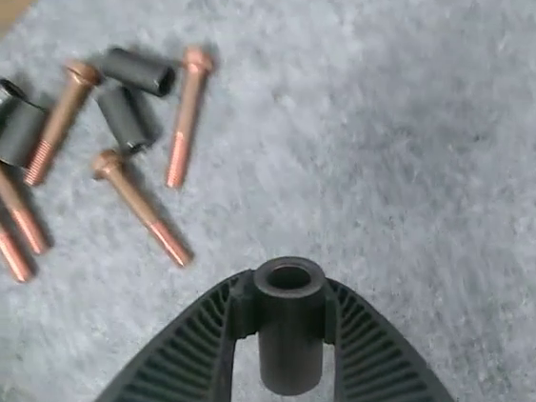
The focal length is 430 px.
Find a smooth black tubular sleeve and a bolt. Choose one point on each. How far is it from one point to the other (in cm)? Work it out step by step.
Smooth black tubular sleeve: pixel (147, 73), depth ≈ 22.7 cm
Bolt: pixel (83, 77), depth ≈ 23.3 cm
Difference in the image plane ≈ 3.7 cm
Depth difference = 23.3 - 22.7 = 0.6 cm
Total distance = sqrt(difference in the image plane^2 + depth difference^2) = sqrt(3.7^2 + 0.6^2) = 3.7 cm
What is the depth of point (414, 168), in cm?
23.0
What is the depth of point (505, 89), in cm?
22.8
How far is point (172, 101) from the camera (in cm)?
24.2
